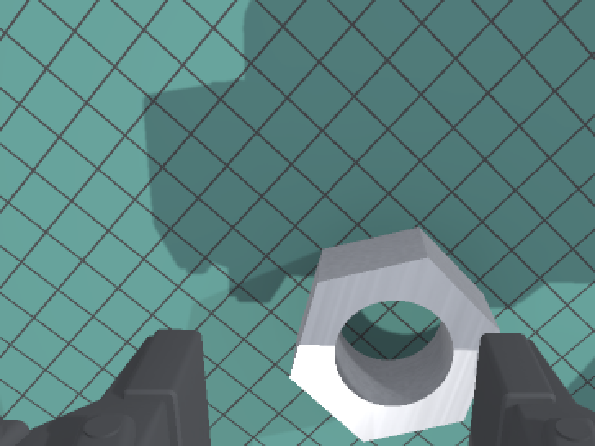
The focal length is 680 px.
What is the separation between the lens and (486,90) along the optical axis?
13.9 centimetres

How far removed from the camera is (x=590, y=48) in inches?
5.32

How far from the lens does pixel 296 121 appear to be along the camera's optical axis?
0.474 ft

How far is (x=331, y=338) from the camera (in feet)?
0.45

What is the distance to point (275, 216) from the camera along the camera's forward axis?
151mm

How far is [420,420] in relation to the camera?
14.0cm

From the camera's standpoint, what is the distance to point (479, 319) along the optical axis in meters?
0.13

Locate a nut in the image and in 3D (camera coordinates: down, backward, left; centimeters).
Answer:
[394, 383], at (3.6, -14.8, -2.2)
